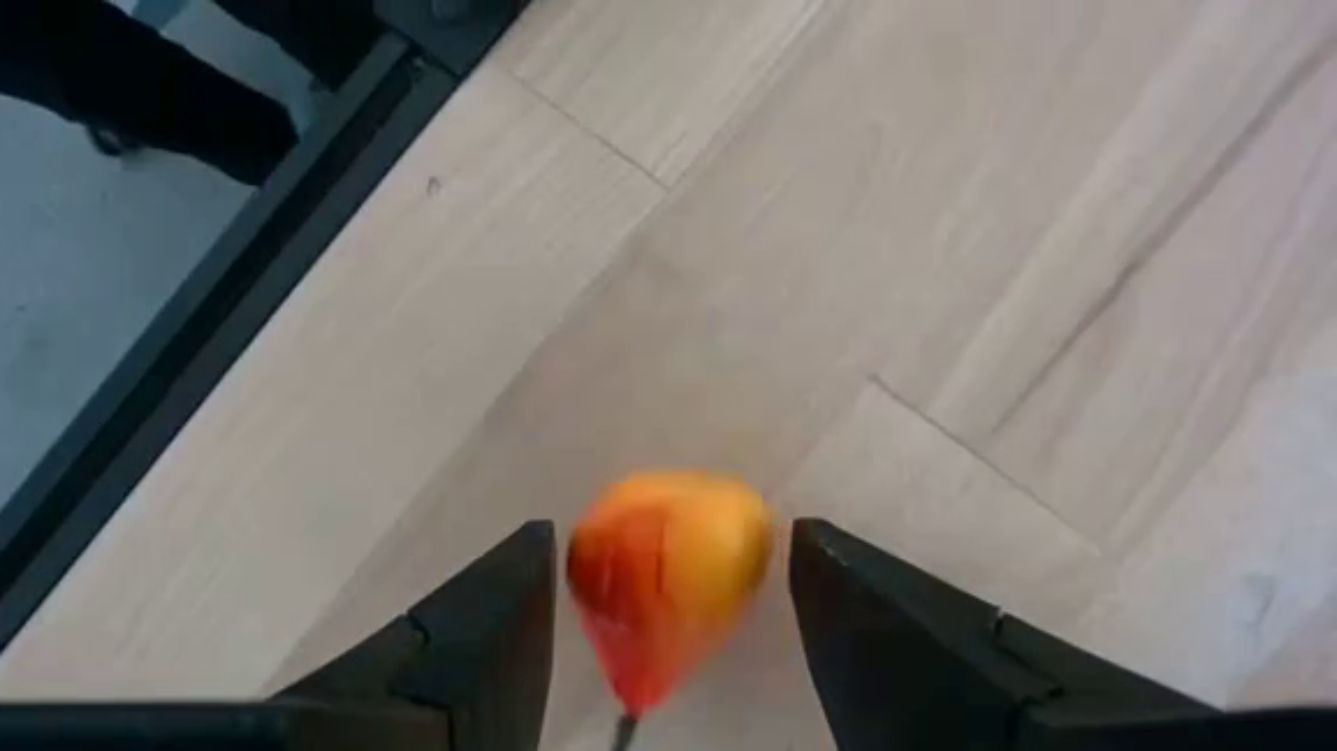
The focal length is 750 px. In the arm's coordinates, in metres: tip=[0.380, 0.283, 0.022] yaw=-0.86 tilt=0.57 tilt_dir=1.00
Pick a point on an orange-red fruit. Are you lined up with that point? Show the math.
Orange-red fruit: pixel (663, 569)
Going straight down, the gripper lands at: (671, 545)
Offset right in the picture ≈ 0.000 m
Offset up in the picture ≈ -0.003 m
Picture right, in the arm's axes = (cos(yaw), sin(yaw)) = (cos(-0.86), sin(-0.86)) = (0.652, -0.758)
Picture up, in the arm's axes = (-sin(yaw), cos(yaw)) = (0.758, 0.652)
Move = offset right × picture right + offset up × picture up = 0.000 × (0.652, -0.758) + (-0.003) × (0.758, 0.652) = (-0.002, -0.002) m
New position = tip + move = (0.380, 0.283) + (-0.002, -0.002) = (0.378, 0.281) m
Length of the move = √((-0.002)² + (-0.002)²) = 0.003 m
Lined up (within 0.02 m)? 0.003 < 0.02, so yes
